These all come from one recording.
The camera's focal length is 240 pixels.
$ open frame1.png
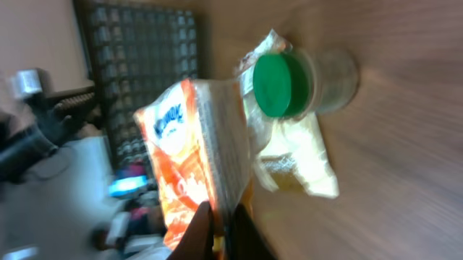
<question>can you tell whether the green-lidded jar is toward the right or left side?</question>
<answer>Right.</answer>
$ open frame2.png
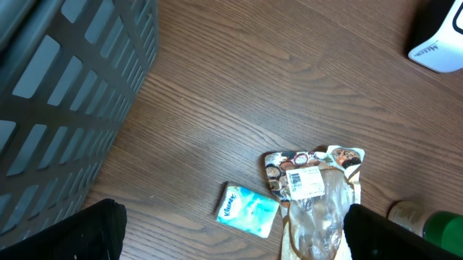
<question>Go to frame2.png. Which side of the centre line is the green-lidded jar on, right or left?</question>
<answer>Right.</answer>
